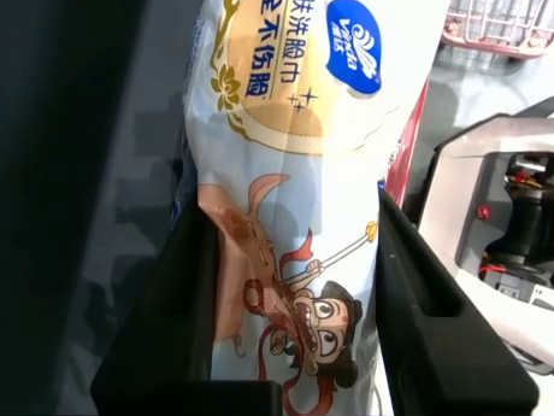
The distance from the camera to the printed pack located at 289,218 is 0.09 metres.
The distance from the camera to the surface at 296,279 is 0.09 metres.
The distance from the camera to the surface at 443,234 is 0.92 metres.
